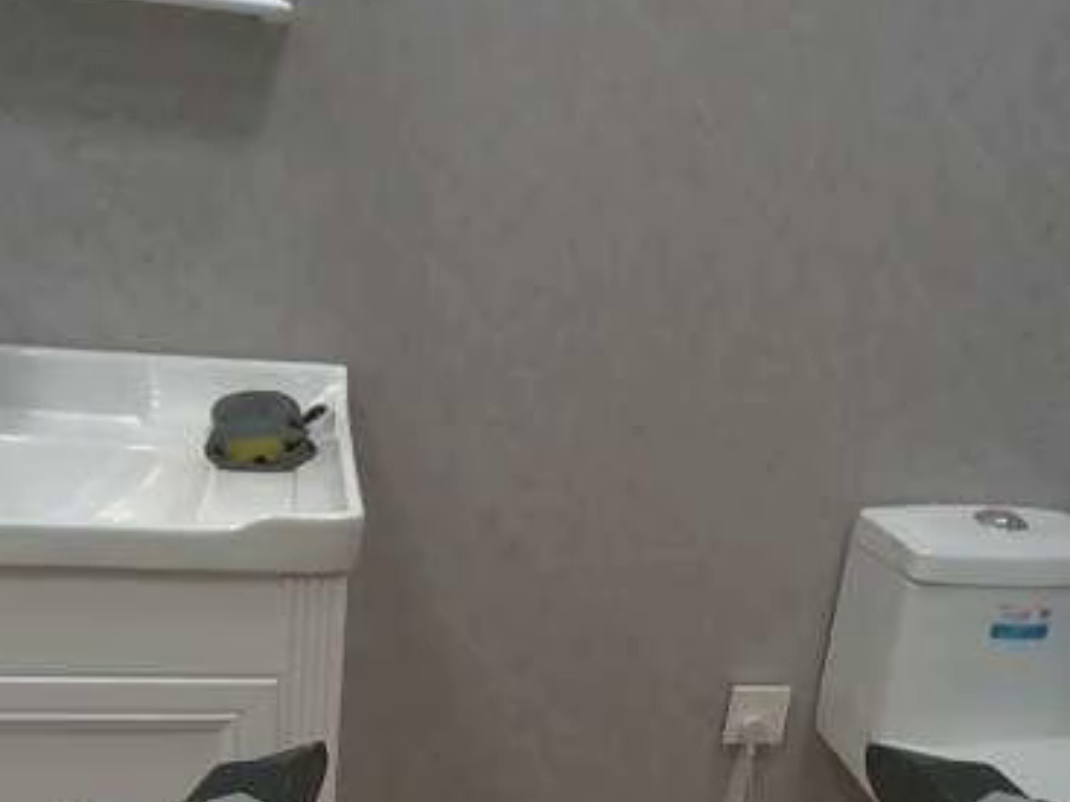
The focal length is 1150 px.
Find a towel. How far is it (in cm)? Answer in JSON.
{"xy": [266, 427], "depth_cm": 113.6}
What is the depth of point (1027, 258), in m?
1.47
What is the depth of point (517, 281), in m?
1.35
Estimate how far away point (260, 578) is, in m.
0.91
